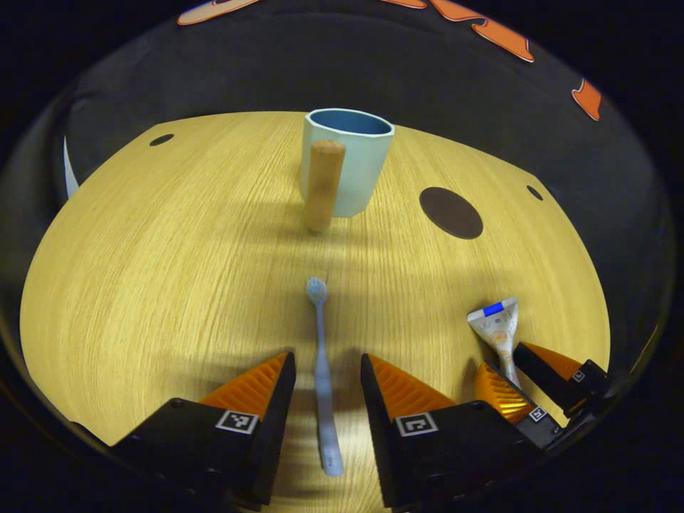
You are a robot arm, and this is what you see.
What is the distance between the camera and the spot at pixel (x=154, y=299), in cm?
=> 14.8 cm
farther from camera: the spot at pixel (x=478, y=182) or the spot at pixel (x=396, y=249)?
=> the spot at pixel (x=478, y=182)
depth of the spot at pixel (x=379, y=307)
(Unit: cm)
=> 18.1 cm
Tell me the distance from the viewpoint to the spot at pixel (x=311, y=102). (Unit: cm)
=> 40.1 cm
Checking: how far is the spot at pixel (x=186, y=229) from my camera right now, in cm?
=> 19.4 cm
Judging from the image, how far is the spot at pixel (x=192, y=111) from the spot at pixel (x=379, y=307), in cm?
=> 65.9 cm
